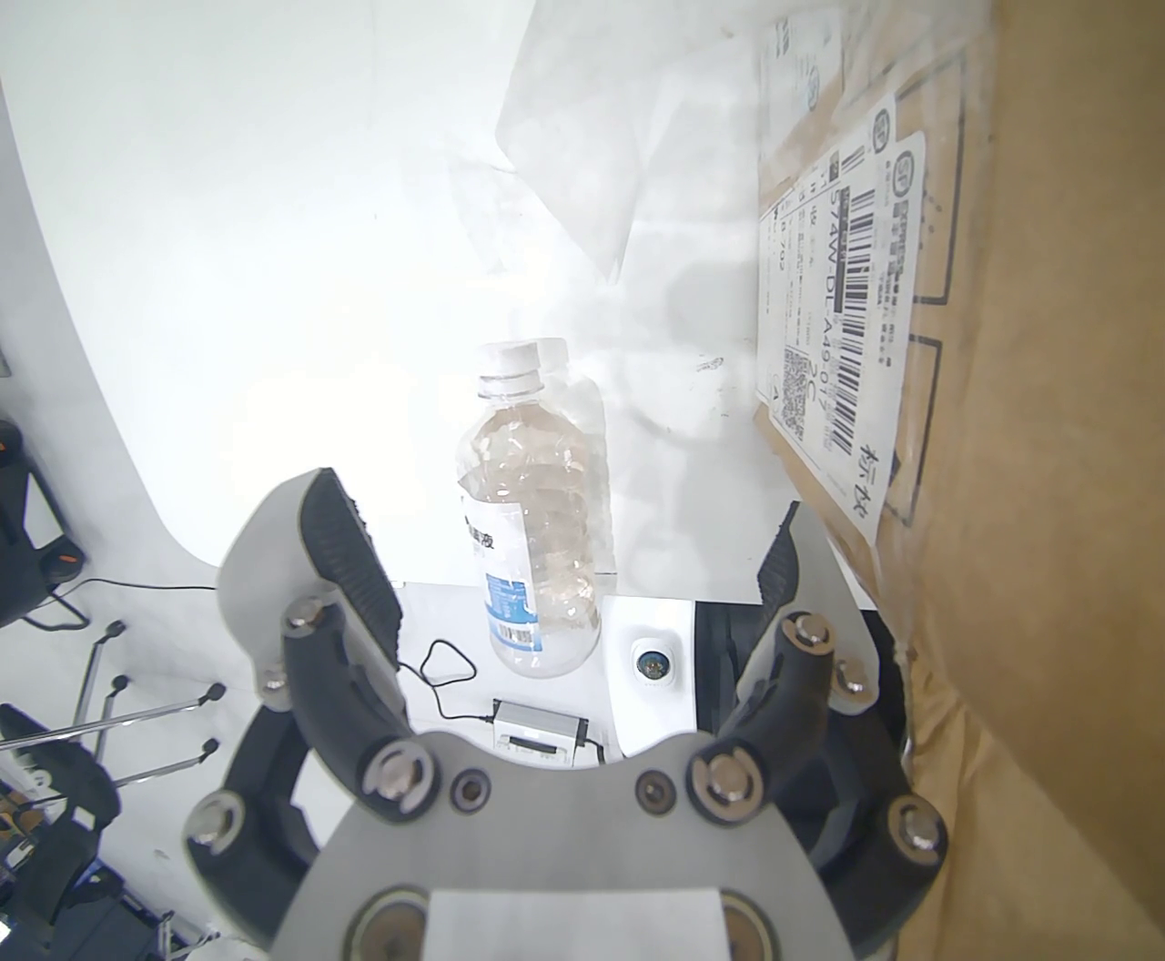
How wide is the bottle where the fingers would close on it in centimetres? Just the number.
=> 6.6
